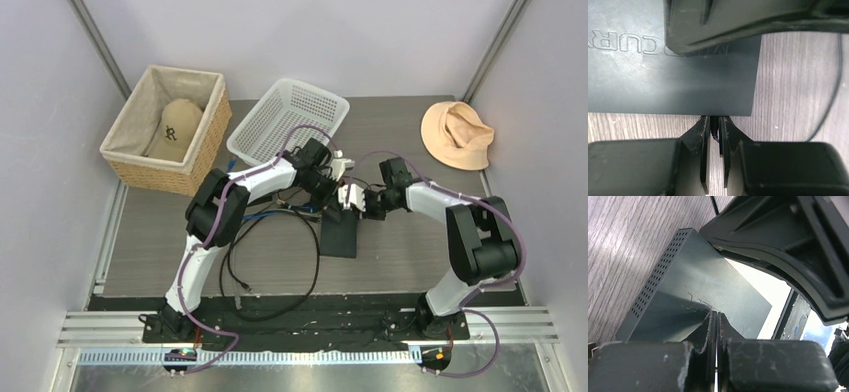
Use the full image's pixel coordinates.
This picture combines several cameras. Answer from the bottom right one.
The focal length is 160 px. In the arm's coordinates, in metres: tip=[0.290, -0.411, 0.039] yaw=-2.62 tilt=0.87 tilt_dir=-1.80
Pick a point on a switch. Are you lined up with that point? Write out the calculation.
Switch: at (682, 290)
Going straight down, the gripper lands at: (698, 306)
Error right in the image ≈ -0.030 m
Error up in the image ≈ 0.028 m
Image right, in the arm's axes = (cos(yaw), sin(yaw)) = (cos(-2.62), sin(-2.62)) = (-0.867, -0.498)
Image up, in the arm's axes = (-sin(yaw), cos(yaw)) = (0.498, -0.867)
Move = error right · image right + error up · image up = -0.030 · (-0.867, -0.498) + 0.028 · (0.498, -0.867) = (0.040, -0.009) m
Target = tip + move = (0.290, -0.411) + (0.040, -0.009) = (0.330, -0.420) m
Length of the move = √(0.040² + (-0.009)²) = 0.041 m
Lined up (within 0.02 m)? 0.041 ≥ 0.02, so no
